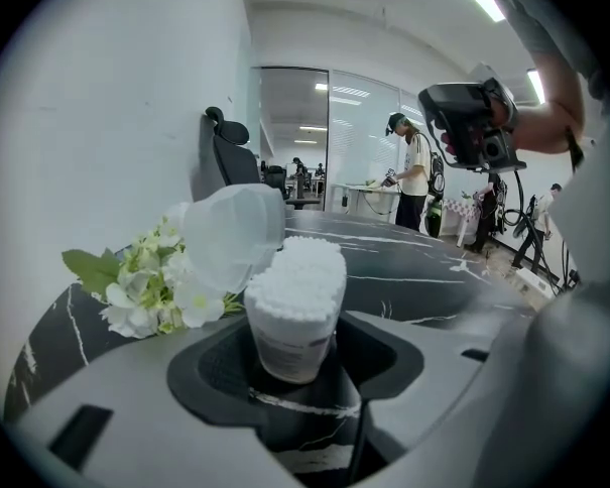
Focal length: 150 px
Operator: Which is farther away in this picture, the spot at (199, 198) or the spot at (327, 192)? Tell me briefly.
Robot: The spot at (327, 192), by depth.
Operator: What is the depth value of the cotton swab container seen at (296, 303)? Give it in inches. Round it. Tell me briefly.
Robot: 2 inches, roughly.
Operator: depth from camera for the spot at (184, 251)
Give it in inches. Round it. Tell me briefly.
Robot: Close to 4 inches.
